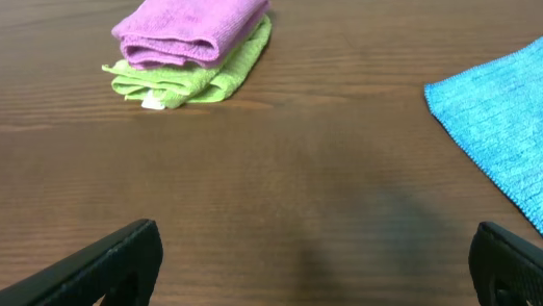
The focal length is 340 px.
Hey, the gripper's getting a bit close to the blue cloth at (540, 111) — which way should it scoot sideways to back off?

left

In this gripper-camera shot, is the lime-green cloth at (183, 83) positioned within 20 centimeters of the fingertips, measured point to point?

no

